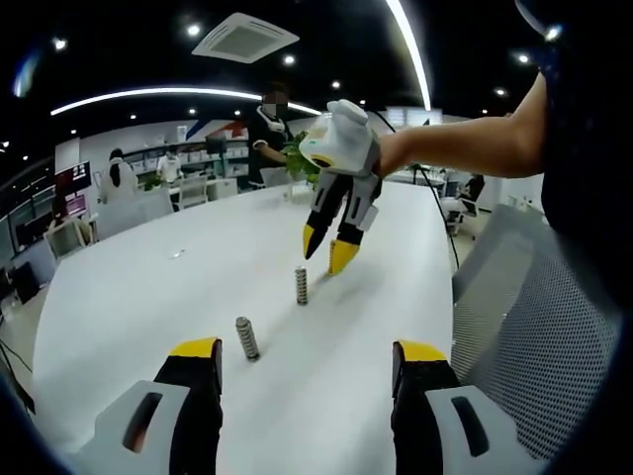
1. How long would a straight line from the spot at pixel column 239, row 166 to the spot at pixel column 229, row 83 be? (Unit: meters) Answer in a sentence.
The Euclidean distance from the spot at pixel column 239, row 166 to the spot at pixel column 229, row 83 measures 1.96 m.
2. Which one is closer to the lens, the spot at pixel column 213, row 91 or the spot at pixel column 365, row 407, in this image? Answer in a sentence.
Depth-wise, of the spot at pixel column 213, row 91 and the spot at pixel column 365, row 407, the nearer is the spot at pixel column 365, row 407.
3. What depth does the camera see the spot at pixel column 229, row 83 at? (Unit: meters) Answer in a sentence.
The scene depth at the spot at pixel column 229, row 83 is 3.05 m.
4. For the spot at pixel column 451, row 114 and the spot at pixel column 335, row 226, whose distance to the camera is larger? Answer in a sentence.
Depth comparison of the spot at pixel column 451, row 114 and the spot at pixel column 335, row 226: the farther is the spot at pixel column 451, row 114.
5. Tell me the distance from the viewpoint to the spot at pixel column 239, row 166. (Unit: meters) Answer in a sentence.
From where the picture was taken, the spot at pixel column 239, row 166 is about 4.33 m away.
